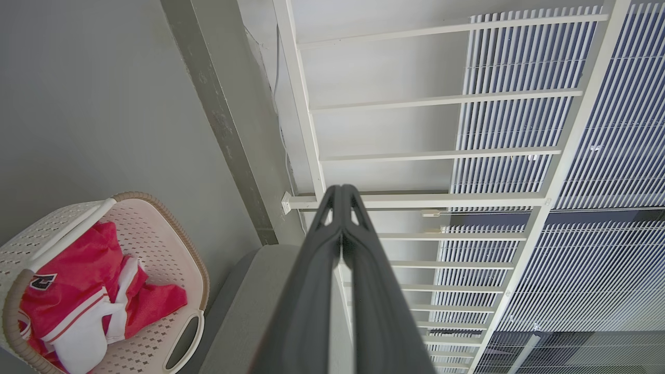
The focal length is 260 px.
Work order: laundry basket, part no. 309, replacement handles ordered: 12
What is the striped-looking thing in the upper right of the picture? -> Slatted window blinds
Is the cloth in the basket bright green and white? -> No, it's red and white.
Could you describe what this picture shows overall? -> The view is tilted, showing a room with a plain grey surface on the left and a pale railed frame on the right, with slatted blinds behind it. A perforated basket holding cloth sits at the lower left. A dark gripper reaches in from the bottom centre.
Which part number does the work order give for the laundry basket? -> Part no. 309
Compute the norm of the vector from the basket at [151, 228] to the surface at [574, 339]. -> 226.2 centimeters.
